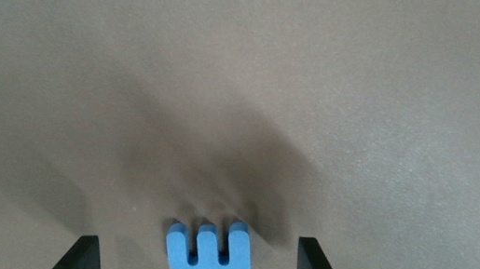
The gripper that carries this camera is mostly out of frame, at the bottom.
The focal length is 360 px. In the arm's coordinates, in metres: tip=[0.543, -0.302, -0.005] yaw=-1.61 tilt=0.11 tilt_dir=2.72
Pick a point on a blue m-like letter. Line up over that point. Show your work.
Blue m-like letter: at (211, 263)
Going straight down, the gripper lands at: (198, 259)
Error right in the image ~ 0.007 m
Error up in the image ~ 0.001 m
Image right, in the arm's axes = (cos(yaw), sin(yaw)) = (cos(-1.61), sin(-1.61)) = (-0.039, -0.999)
Image up, in the arm's axes = (-sin(yaw), cos(yaw)) = (0.999, -0.039)
Move = error right * image right + error up * image up = 0.007 * (-0.039, -0.999) + 0.001 * (0.999, -0.039) = (0.001, -0.007) m
New position = tip + move = (0.543, -0.302) + (0.001, -0.007) = (0.544, -0.309) m
Distance to move = sqrt(0.001**2 + (-0.007)**2) = 0.007 m
Lined up before the move (within 0.02 m)? 0.007 < 0.02, so yes
